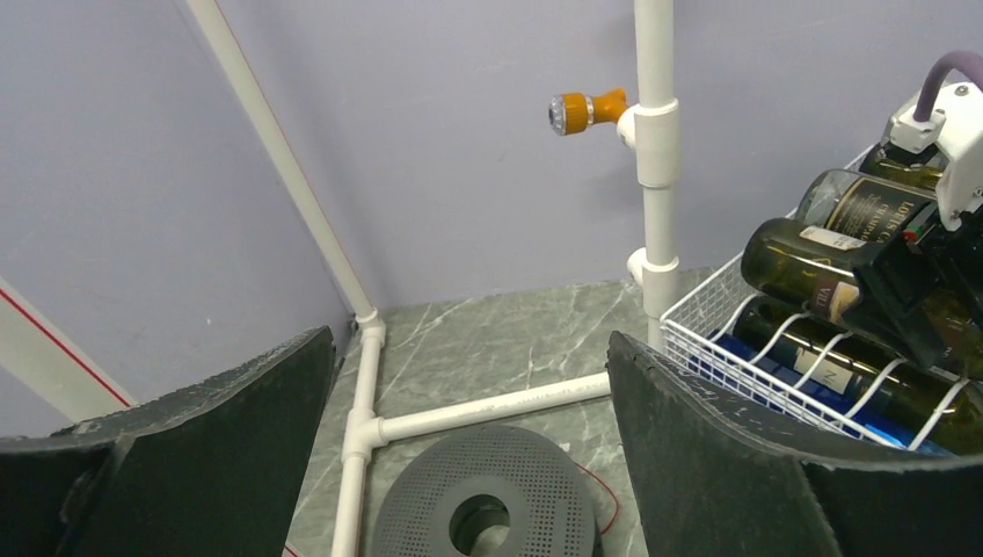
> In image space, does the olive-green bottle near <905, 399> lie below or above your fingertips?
Below.
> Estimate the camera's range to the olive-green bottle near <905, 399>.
39.6 cm.
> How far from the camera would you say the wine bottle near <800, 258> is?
43.7 cm.
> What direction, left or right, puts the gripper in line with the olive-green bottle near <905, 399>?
Right.
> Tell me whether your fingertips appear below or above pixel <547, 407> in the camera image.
Above.
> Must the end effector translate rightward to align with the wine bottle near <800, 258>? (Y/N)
Y.
